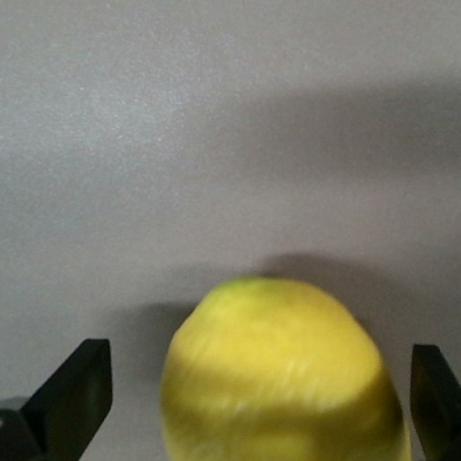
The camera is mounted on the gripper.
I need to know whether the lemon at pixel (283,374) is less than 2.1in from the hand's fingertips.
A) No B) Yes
B
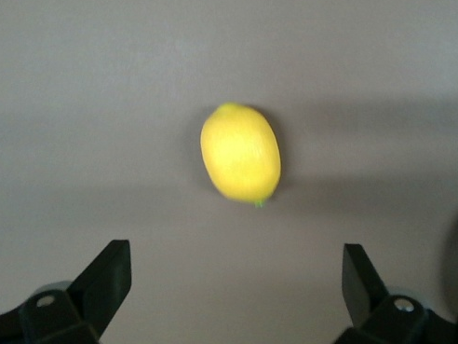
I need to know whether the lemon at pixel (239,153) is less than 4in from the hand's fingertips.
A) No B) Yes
A
